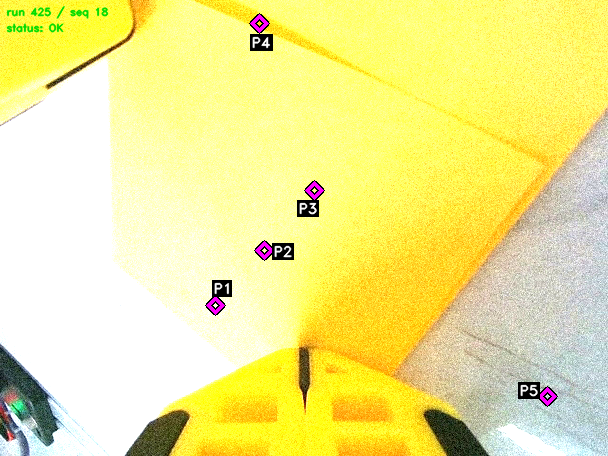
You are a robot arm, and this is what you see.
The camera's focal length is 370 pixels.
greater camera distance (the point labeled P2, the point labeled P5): The point labeled P2
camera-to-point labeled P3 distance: 7.2 centimeters
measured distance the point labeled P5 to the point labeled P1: 7.9 centimeters
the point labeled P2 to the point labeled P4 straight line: 4.6 centimeters
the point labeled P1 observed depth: 10.5 centimeters
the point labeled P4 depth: 6.5 centimeters
